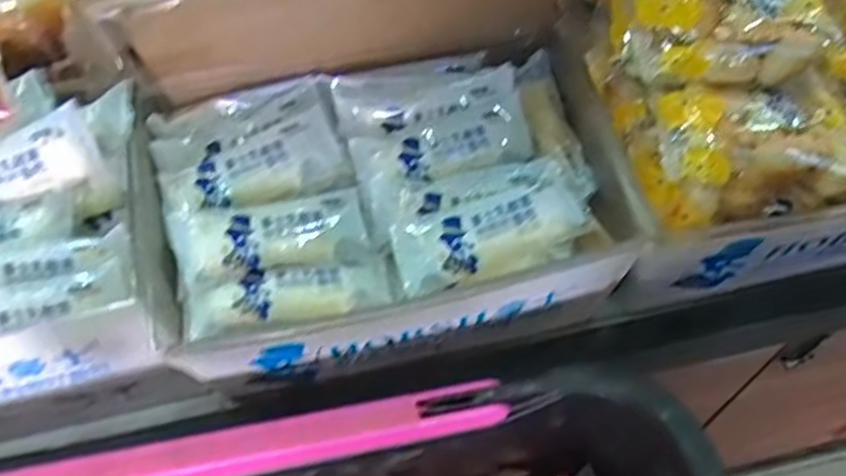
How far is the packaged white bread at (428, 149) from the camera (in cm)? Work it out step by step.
Endpoints: (353, 167), (527, 123)
Real size ~ 12.3 cm
Size in the image = sqrt((527 - 353)**2 + (167 - 123)**2) = 179 px
Focal length ~ 780 px
Distance from the camera = focal length * real size / size in the image = 780 * 12.3 / 179 = 53.6 cm
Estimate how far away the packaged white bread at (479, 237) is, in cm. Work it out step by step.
Endpoints: (391, 252), (583, 197)
Real size ~ 12.8 cm
Size in the image = sqrt((583 - 391)**2 + (252 - 197)**2) = 200 px
Distance from the camera = focal length * real size / size in the image = 780 * 12.8 / 200 = 49.9 cm
